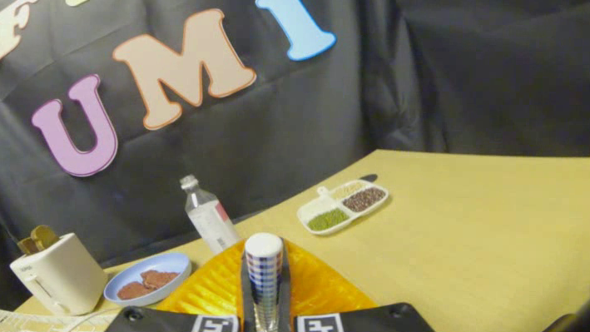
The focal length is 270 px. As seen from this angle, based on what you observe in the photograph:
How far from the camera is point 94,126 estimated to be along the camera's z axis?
68.1 centimetres

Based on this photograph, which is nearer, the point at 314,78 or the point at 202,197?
the point at 202,197

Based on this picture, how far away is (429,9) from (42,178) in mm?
1471

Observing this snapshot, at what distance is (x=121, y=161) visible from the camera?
0.726m

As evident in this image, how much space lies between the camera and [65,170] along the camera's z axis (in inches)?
26.42

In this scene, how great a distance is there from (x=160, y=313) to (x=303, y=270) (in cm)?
6.2

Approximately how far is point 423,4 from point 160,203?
44.82 inches

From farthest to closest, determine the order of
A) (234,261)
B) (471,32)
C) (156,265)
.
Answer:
1. (471,32)
2. (156,265)
3. (234,261)

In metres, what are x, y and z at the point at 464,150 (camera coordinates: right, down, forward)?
(0.598, -0.044, 0.824)

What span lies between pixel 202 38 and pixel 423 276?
0.861 meters

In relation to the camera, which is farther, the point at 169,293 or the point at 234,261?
the point at 169,293

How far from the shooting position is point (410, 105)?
2.614ft

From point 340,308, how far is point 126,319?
0.073 m

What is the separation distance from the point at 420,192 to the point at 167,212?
0.722m

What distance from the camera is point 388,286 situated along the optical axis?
26.4 centimetres

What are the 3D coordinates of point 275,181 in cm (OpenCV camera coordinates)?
(-6.1, 5.7, 83.8)

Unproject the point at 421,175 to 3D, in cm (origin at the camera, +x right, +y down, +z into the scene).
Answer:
(26.6, 2.8, 53.2)

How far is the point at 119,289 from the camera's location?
428 millimetres

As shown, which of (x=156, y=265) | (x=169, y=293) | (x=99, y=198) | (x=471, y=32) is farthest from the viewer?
(x=99, y=198)

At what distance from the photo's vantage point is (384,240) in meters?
0.368

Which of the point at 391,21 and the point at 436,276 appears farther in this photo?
the point at 391,21

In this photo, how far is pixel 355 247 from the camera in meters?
0.382

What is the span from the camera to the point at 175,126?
0.751 m
